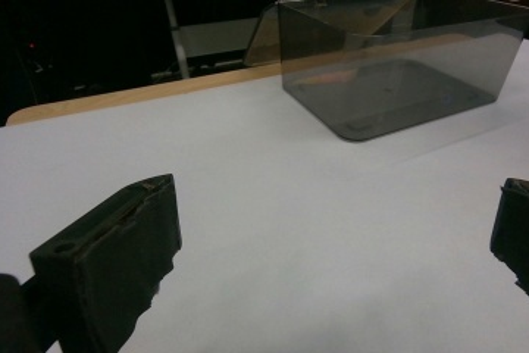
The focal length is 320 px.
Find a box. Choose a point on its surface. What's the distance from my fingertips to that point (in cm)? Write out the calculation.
Where the fingertips would meet: at (334, 195), depth ≈ 11.2 cm
Box: at (396, 62), depth ≈ 26.8 cm
Forward = object depth − fingertip depth = 26.8 − 11.2 = 15.6 cm
Right of the fingertips ≈ 6.7 cm
Down from the fingertips ≈ -10.3 cm
Distance = √(forward² + right² + down²) = √(15.6² + 6.7² + (-10.3)²) = 19.9 cm
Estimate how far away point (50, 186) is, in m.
0.252
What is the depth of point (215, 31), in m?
1.583
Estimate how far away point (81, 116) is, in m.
0.341
